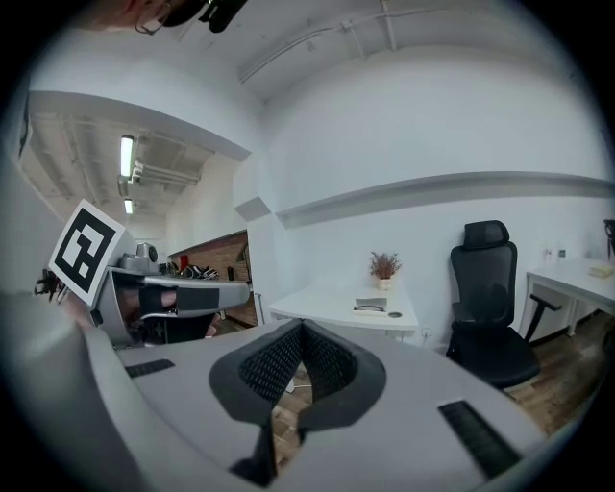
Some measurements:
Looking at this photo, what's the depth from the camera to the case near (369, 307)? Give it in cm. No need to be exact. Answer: 64 centimeters or so.
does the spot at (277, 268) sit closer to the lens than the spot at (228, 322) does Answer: yes
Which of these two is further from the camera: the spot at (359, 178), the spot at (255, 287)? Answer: It would be the spot at (255, 287).
